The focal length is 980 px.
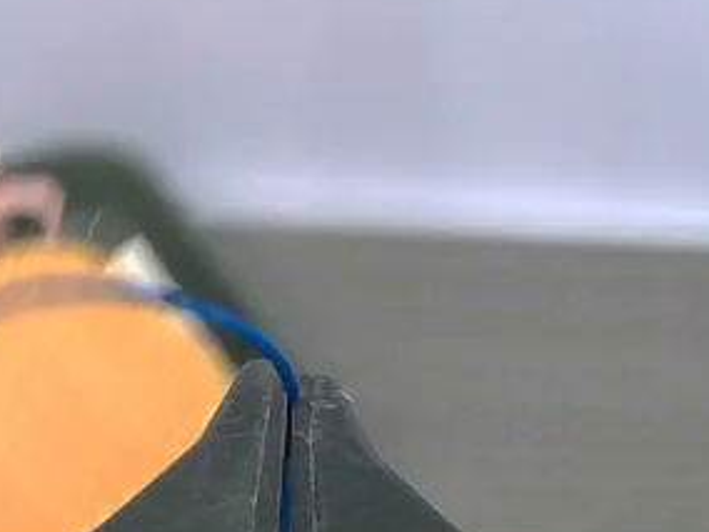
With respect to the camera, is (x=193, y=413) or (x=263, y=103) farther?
(x=263, y=103)

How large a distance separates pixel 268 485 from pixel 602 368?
0.566m

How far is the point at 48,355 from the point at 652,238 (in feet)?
1.424

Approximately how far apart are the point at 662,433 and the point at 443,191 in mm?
235

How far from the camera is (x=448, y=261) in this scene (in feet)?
2.277

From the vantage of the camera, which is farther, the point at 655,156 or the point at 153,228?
the point at 655,156

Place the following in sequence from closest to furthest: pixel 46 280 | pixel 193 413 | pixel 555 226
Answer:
pixel 193 413 < pixel 46 280 < pixel 555 226

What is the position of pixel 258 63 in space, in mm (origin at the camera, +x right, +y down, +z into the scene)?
(-65, -136, 657)

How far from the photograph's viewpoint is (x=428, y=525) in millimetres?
88

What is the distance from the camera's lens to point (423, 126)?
2.261ft

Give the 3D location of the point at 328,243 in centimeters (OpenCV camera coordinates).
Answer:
(-1.9, -1.6, 70.0)

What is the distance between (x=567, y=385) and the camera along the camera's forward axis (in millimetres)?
624

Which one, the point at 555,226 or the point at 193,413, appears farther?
the point at 555,226

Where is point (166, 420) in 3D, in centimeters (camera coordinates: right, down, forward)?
(-10.0, 8.2, 51.1)

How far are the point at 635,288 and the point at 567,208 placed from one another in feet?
0.266

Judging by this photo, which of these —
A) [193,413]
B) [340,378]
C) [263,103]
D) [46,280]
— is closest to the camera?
[193,413]

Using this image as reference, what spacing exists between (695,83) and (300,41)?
0.862 feet

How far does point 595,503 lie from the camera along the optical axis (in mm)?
568

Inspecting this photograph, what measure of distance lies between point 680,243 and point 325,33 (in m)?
0.300

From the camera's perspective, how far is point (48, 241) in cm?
58.8

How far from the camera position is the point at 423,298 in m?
0.670

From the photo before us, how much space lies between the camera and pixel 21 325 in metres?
0.552

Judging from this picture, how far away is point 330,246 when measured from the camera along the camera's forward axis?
0.700 m
